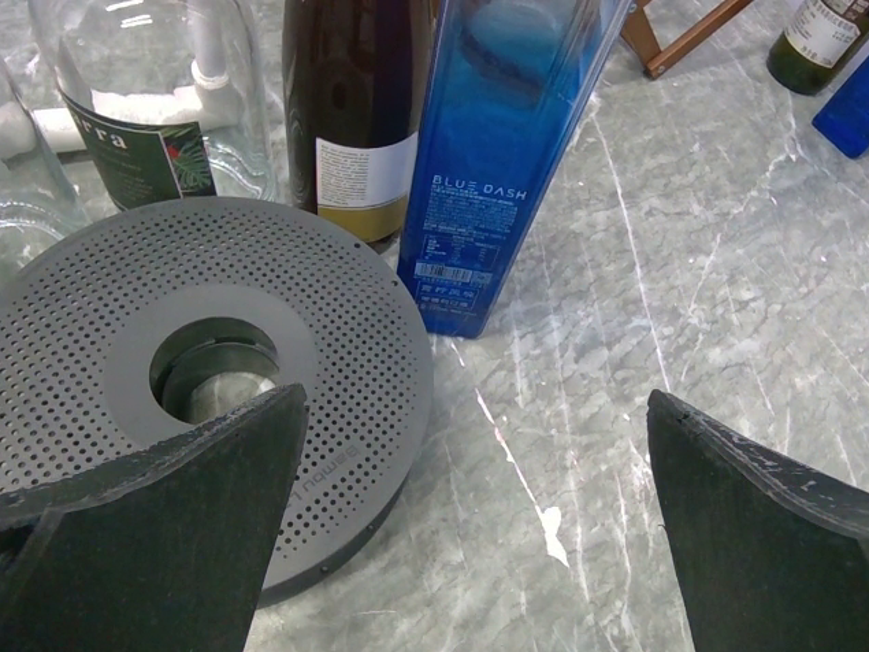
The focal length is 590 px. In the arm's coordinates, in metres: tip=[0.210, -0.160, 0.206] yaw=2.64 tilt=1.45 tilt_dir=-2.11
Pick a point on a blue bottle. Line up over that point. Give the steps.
Blue bottle: at (523, 48)
Where the gripper would land: (392, 555)
Gap right in the picture ≈ 0.009 m
Gap up in the picture ≈ 0.128 m
Picture right, in the arm's axes = (cos(yaw), sin(yaw)) = (cos(2.64), sin(2.64)) = (-0.877, 0.481)
Picture up, in the arm's axes = (-sin(yaw), cos(yaw)) = (-0.481, -0.877)
Move = gap right × picture right + gap up × picture up = 0.009 × (-0.877, 0.481) + 0.128 × (-0.481, -0.877) = (-0.069, -0.108) m
Target = tip + move = (0.210, -0.160) + (-0.069, -0.108) = (0.141, -0.268) m
Length of the move = √((-0.069)² + (-0.108)²) = 0.128 m
Lined up to begin with (within 0.02 m)? 0.128 ≥ 0.02, so no
